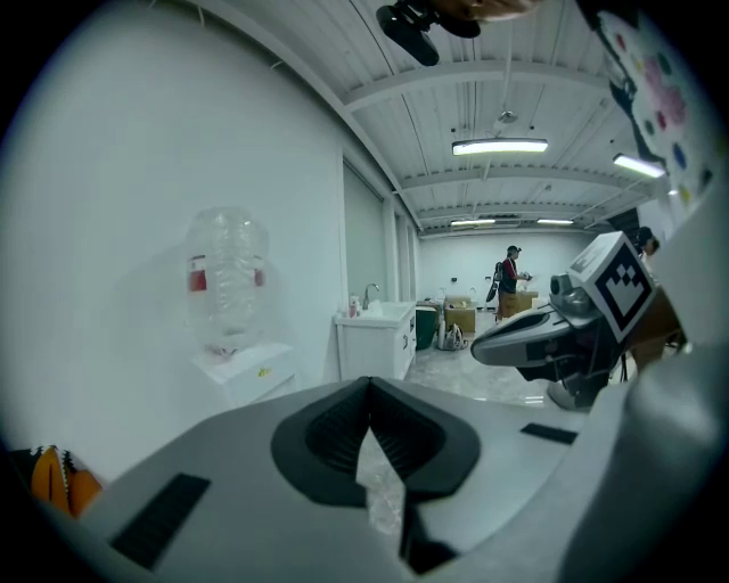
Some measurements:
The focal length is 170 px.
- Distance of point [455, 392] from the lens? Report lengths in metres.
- roughly 1.38 m
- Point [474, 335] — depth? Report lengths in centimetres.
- roughly 280 cm
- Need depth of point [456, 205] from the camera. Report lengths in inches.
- roughly 152 in
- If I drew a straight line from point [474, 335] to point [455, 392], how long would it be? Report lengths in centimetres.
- roughly 185 cm
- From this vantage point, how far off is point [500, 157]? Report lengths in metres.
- roughly 1.82 m
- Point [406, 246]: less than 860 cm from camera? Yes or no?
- yes
